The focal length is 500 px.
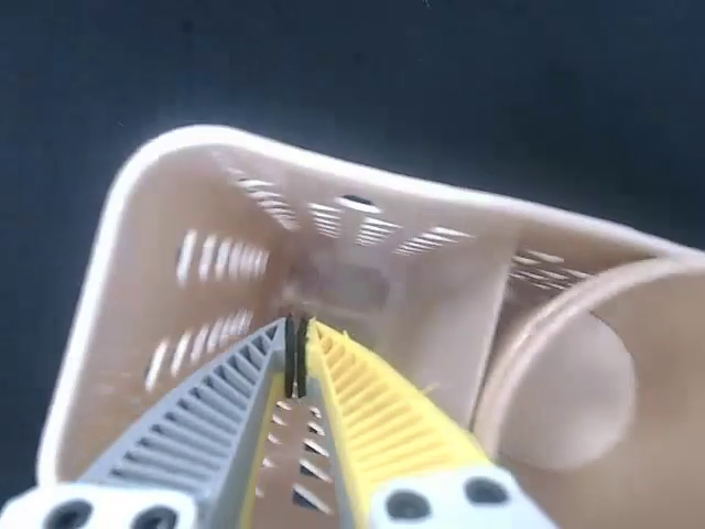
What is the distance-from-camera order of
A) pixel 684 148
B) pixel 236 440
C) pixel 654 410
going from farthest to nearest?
pixel 684 148 → pixel 654 410 → pixel 236 440

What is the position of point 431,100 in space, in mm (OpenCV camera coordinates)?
(50, -83, 269)

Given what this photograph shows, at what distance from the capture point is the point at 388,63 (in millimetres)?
273

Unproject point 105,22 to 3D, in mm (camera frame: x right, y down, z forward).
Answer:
(-131, -131, 282)

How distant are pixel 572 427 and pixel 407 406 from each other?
17.6cm

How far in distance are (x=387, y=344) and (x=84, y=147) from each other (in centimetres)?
18.9

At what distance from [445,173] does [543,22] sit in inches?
4.11

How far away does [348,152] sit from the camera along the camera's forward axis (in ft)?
0.87

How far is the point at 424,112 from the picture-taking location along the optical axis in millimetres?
268

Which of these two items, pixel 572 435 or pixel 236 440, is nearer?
pixel 236 440

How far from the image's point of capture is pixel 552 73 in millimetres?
271

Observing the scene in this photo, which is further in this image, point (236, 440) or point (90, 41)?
point (90, 41)

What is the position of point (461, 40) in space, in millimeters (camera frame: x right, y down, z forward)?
(67, -118, 276)

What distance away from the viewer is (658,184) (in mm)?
259

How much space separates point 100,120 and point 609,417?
297 millimetres

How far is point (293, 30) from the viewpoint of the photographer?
278mm

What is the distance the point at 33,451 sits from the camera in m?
0.24

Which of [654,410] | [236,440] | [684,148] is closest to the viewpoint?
[236,440]

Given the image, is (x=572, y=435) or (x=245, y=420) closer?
(x=245, y=420)

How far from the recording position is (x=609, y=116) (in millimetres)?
266

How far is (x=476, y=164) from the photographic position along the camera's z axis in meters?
0.26

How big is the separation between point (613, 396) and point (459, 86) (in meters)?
0.17

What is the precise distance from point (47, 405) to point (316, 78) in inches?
8.40
